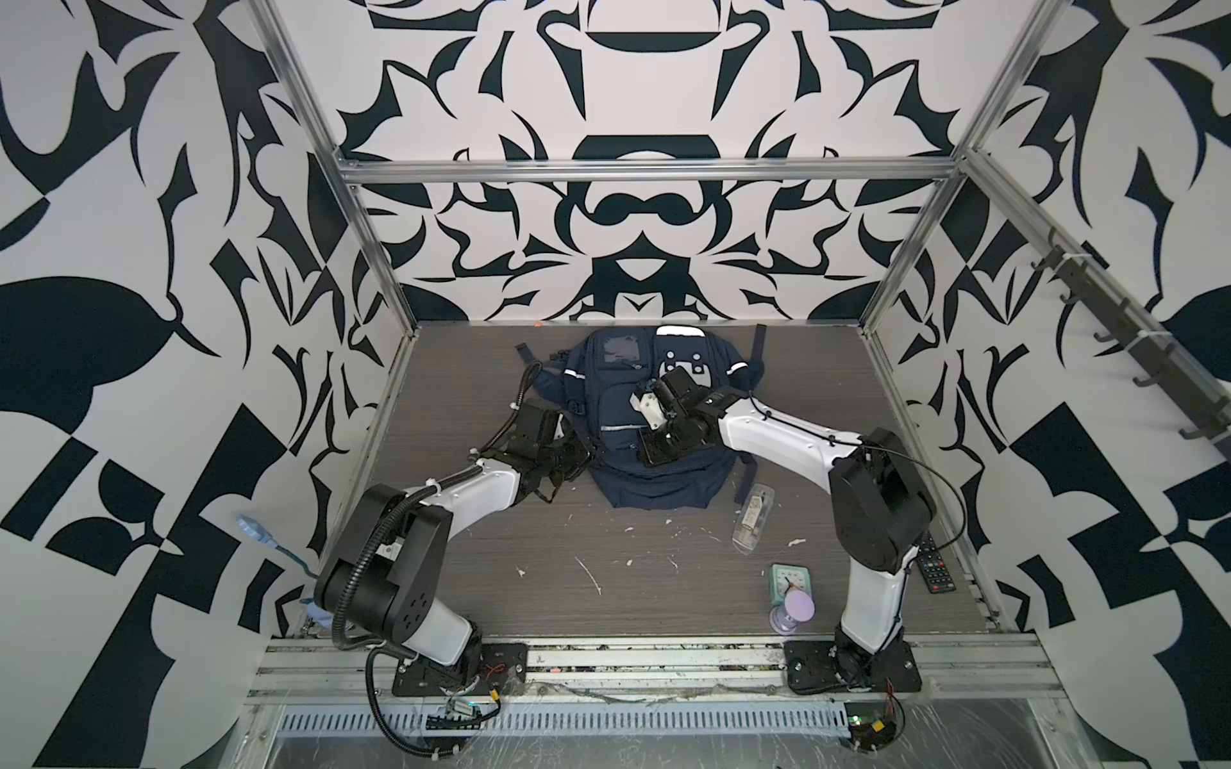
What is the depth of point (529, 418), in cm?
72.7
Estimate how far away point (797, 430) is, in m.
0.585
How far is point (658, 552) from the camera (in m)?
0.876
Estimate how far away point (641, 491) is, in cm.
88.6
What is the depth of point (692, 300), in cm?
125.2
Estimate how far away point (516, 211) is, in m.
1.047
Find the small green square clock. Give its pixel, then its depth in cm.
(785, 578), 82.8 cm
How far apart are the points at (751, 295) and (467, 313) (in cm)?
73.4
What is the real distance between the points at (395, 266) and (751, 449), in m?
0.932
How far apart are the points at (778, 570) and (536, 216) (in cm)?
84.7
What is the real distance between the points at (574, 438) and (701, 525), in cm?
29.9
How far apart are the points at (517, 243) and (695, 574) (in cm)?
78.8
